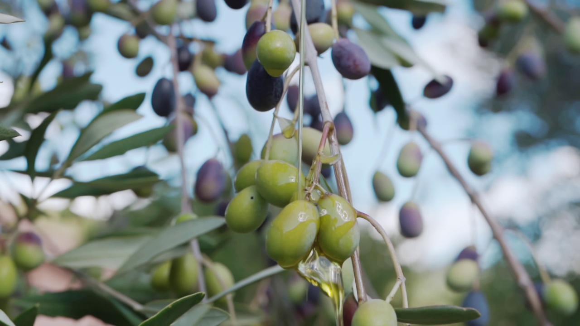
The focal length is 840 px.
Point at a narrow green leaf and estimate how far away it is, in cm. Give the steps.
Position in the image: (170, 240)
Edge pixels: (117, 271), (223, 218)
Apparent span = √((223 − 117)² + (271 − 218)²) = 119 px
Actual span ≈ 4.6 cm
Depth = focal length × actual span ÷ apparent span = 840 × 4.6 ÷ 119 = 32.5 cm
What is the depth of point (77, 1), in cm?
47.3
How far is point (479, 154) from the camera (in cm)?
44.9
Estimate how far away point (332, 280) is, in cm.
22.8
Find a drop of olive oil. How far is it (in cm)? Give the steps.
Position in the image: (325, 279)
Edge pixels: (310, 254), (342, 325)
Apparent span = √((342 − 310)² + (325 − 254)²) = 78 px
Actual span ≈ 2.1 cm
Depth = focal length × actual span ÷ apparent span = 840 × 2.1 ÷ 78 = 22.6 cm
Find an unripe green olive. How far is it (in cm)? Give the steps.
Position in the image: (337, 228)
Edge pixels: (333, 194), (341, 263)
Apparent span = √((341 − 333)² + (263 − 194)²) = 69 px
Actual span ≈ 1.8 cm
Depth = focal length × actual span ÷ apparent span = 840 × 1.8 ÷ 69 = 21.9 cm
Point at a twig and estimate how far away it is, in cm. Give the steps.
Position in the image: (393, 257)
Edge pixels: (361, 212), (408, 307)
Apparent span = √((408 − 361)² + (307 − 212)²) = 106 px
Actual span ≈ 2.8 cm
Depth = focal length × actual span ÷ apparent span = 840 × 2.8 ÷ 106 = 22.2 cm
